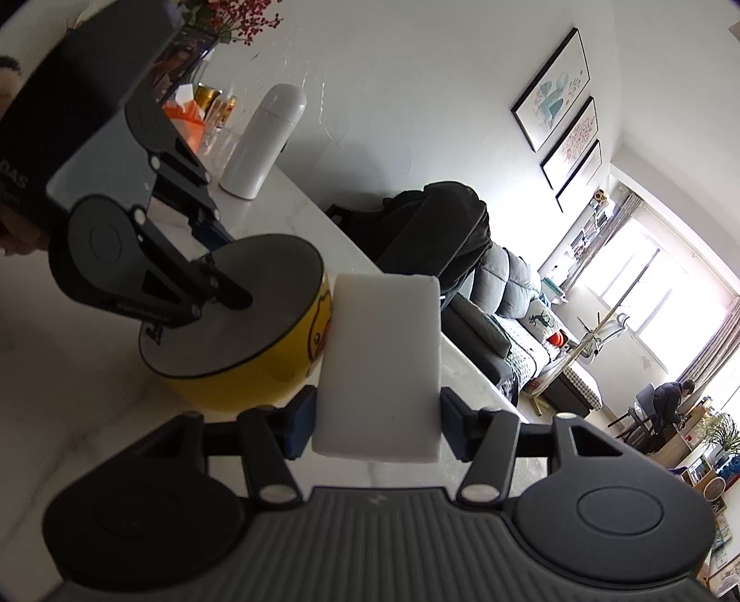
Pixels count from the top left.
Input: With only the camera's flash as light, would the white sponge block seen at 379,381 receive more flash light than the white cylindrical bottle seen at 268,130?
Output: yes
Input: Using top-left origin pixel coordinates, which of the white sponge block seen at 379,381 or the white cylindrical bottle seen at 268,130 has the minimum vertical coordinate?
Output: the white cylindrical bottle
